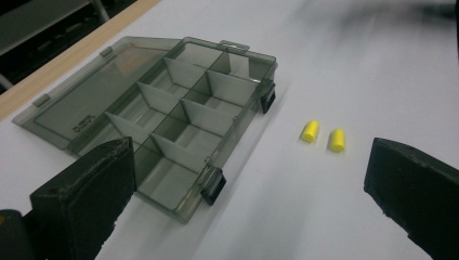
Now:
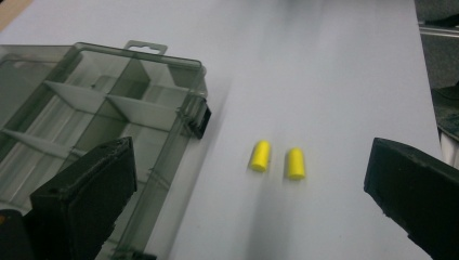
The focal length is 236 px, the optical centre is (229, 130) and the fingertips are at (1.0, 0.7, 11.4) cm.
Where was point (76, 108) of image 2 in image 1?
[174, 82]
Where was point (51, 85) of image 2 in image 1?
[166, 60]
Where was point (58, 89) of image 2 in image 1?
[170, 64]
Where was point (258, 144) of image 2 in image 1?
[309, 122]
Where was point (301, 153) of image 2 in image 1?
[343, 132]
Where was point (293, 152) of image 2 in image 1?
[336, 131]
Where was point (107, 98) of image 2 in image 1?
[206, 72]
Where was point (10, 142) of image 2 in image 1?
[136, 91]
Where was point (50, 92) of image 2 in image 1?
[164, 66]
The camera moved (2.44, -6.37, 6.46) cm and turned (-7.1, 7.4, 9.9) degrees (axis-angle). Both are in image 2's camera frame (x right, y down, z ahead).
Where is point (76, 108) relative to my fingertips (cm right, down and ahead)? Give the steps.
Same point in image 1: (174, 82)
Lens distortion: small
Corrected for the turn = (174, 82) rotated by (7.1, -7.4, -9.9) degrees = (128, 62)
Shift in x = 128 − 76 = 52 px
Pixels from centre = 128 − 229 = -101 px
Depth = (focal length × move right − pixels from centre × move ahead) / shift = (236 × 2.44 − (-101) × 6.46) / 52 = (575.84 − (-652.46)) / 52 = 1228.3 / 52 = 23.6 cm
Right of the camera ≈ -15.5 cm
Down from the camera ≈ -2.2 cm
Offset = (right, down, depth) − fingertips = (-15.5, -2.2, 23.6) − (1.0, 0.7, 11.4) = (-16.5, -2.9, 12.2) cm
Between the fingers? no
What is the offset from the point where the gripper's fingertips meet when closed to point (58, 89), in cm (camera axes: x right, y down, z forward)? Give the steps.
Same point in image 1: (170, 64)
Lens distortion: small
Corrected for the turn = (170, 64) rotated by (7.1, -7.4, -9.9) degrees = (119, 42)
Shift in x = 119 − 58 = 61 px
Pixels from centre = 119 − 229 = -110 px
Depth = (focal length × move right − pixels from centre × move ahead) / shift = (236 × 2.44 − (-110) × 6.46) / 61 = (575.84 − (-710.6)) / 61 = 1286.44 / 61 = 21.1 cm
Right of the camera = (x − centre x) × depth / focal length = (58 − 229) × 21.1 / 236 = -15.3 cm
Down from the camera = (y − centre y) × depth / focal length = (89 − 130) × 21.1 / 236 = -3.7 cm
Offset = (right, down, depth) − fingertips = (-15.3, -3.7, 21.1) − (1.0, 0.7, 11.4) = (-16.3, -4.4, 9.7) cm
Between the fingers? no
